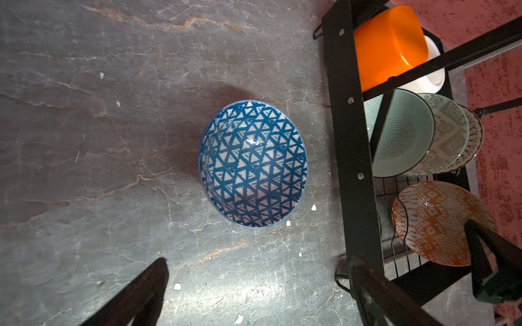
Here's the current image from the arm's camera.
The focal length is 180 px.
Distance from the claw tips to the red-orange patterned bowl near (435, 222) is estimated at 0.379 m.
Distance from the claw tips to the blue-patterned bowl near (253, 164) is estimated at 0.141 m.
